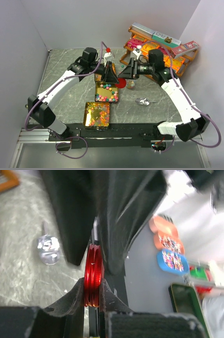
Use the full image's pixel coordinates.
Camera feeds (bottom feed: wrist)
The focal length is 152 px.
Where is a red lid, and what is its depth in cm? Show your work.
Location: (93, 266)
Edges: (90, 306), (97, 245)
Size in pixels = √((97 - 90)² + (306 - 245)²) = 61 px
Actual size ≈ 5.5 cm
Depth = focal length · actual size / size in pixels = 152 · 5.5 / 61 = 13.7 cm
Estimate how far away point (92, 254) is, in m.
0.133
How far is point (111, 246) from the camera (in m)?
0.099
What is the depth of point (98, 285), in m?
0.124
